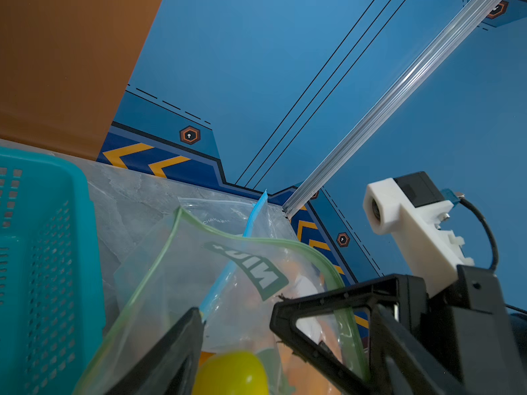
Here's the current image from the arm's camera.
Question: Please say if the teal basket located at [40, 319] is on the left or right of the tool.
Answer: Left.

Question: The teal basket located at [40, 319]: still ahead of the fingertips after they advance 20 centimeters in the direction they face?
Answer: No.

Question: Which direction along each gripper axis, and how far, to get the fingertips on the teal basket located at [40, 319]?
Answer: 24.9 centimeters left / 12.2 centimeters down / 8.4 centimeters forward.

